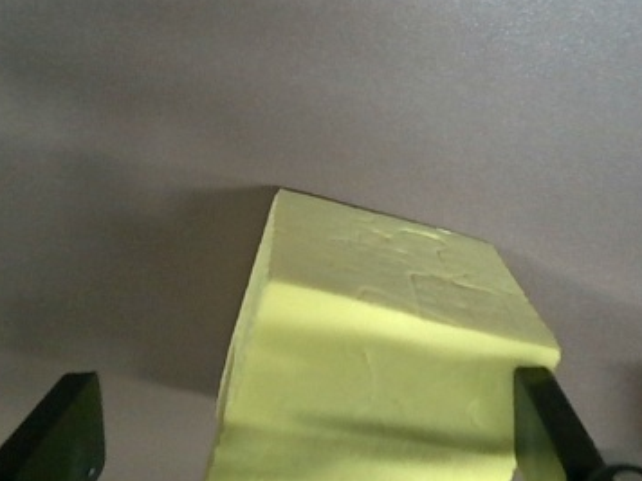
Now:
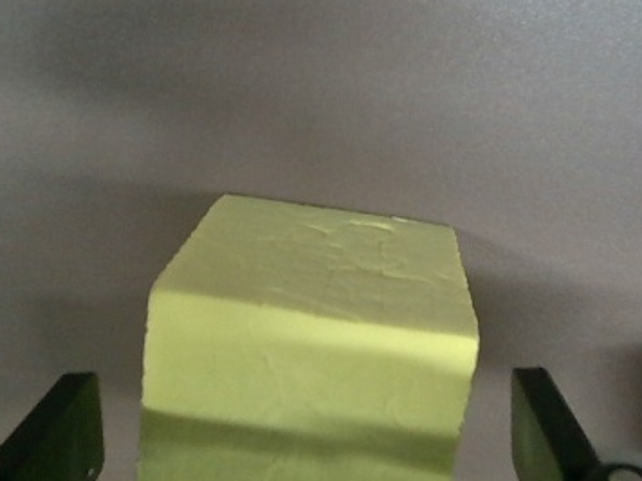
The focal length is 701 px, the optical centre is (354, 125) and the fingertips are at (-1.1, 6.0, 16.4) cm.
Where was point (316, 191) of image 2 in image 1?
[357, 198]
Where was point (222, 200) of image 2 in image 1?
[281, 196]
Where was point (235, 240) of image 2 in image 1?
[315, 237]
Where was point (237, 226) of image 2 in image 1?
[309, 223]
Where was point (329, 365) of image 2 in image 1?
[423, 365]
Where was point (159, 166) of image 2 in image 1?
[181, 162]
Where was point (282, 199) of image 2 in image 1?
[335, 200]
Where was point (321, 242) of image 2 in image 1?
[388, 246]
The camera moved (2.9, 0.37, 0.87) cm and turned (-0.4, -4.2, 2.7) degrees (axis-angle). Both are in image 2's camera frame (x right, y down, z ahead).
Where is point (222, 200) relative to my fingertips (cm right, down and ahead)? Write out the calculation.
Match in image 1: (281, 196)
Lens distortion: small
Without the rotation = (281, 196) rotated by (0.4, 4.2, -2.7) degrees = (336, 193)
Shift in x = 336 - 222 = 114 px
Pixels from centre = 336 - 354 = -18 px
Depth = (focal length * move right - pixels from centre * move ahead) / shift = (701 * 2.9 - (-18) * 0.87) / 114 = (2032.9 - (-15.66)) / 114 = 2048.56 / 114 = 18.0 cm
Right of the camera = (x - centre x) * depth / focal length = (222 - 354) * 18.0 / 701 = -3.4 cm
Down from the camera = (y - centre y) * depth / focal length = (200 - 125) * 18.0 / 701 = 1.9 cm
From the fingertips = (right, down, depth) - fingertips = (-3.4, 1.9, 18.0) - (-1.1, 6.0, 16.4) = (-2.3, -4.1, 1.6) cm
Between the fingers? no
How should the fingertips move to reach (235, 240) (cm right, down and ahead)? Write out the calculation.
Match in image 1: (315, 237)
Lens distortion: small
Without the rotation = (315, 237) rotated by (0.4, 4.2, -2.7) degrees = (372, 232)
Shift in x = 372 - 235 = 137 px
Pixels from centre = 372 - 354 = 18 px
Depth = (focal length * move right - pixels from centre * move ahead) / shift = (701 * 2.9 - 18 * 0.87) / 137 = (2032.9 - 15.66) / 137 = 2017.24 / 137 = 14.7 cm
Right of the camera = (x - centre x) * depth / focal length = (235 - 354) * 14.7 / 701 = -2.5 cm
Down from the camera = (y - centre y) * depth / focal length = (240 - 125) * 14.7 / 701 = 2.4 cm
From the fingertips = (right, down, depth) - fingertips = (-2.5, 2.4, 14.7) - (-1.1, 6.0, 16.4) = (-1.4, -3.6, -1.7) cm
Between the fingers? no
